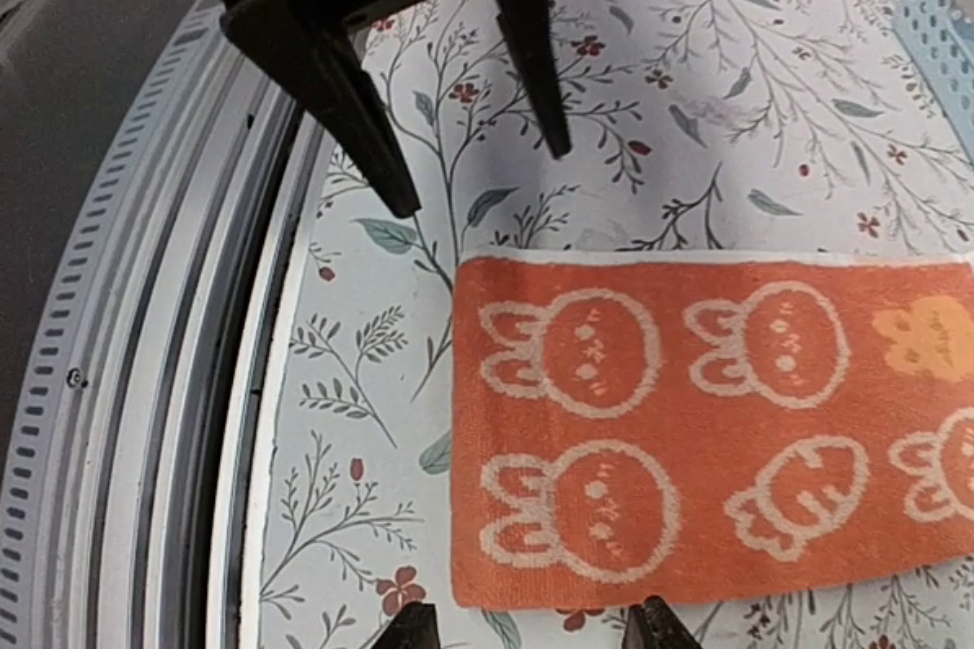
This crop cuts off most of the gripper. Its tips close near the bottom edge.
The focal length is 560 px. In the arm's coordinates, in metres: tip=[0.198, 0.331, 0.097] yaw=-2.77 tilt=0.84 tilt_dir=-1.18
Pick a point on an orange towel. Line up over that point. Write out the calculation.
Orange towel: pixel (687, 428)
Going straight down, the gripper lands at: (537, 597)
Error right in the picture ≈ 0.054 m
Error up in the picture ≈ 0.055 m
Picture right, in the arm's axes = (cos(yaw), sin(yaw)) = (cos(-2.77), sin(-2.77)) = (-0.932, -0.363)
Picture up, in the arm's axes = (-sin(yaw), cos(yaw)) = (0.363, -0.932)
Move = error right × picture right + error up × picture up = 0.054 × (-0.932, -0.363) + 0.055 × (0.363, -0.932) = (-0.030, -0.071) m
Goal = tip + move = (0.198, 0.331) + (-0.030, -0.071) = (0.168, 0.260) m
Length of the move = √((-0.030)² + (-0.071)²) = 0.077 m
Lined up before moving (within 0.02 m)? 0.077 ≥ 0.02, so no
